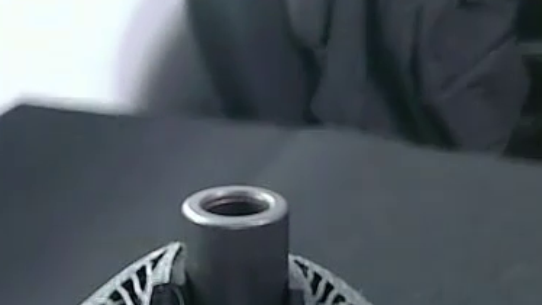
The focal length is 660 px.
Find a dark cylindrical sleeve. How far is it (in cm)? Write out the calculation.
Pixel: (234, 304)
Edge pixels: (183, 293), (289, 297)
Size in the image = √((289 - 183)² + (297 - 293)²) = 106 px
True size ≈ 2.0 cm
Depth = focal length × true size / size in the image = 660 × 2.0 / 106 = 12.5 cm
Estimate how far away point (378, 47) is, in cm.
83.3
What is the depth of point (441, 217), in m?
0.380
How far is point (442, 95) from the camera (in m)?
0.839
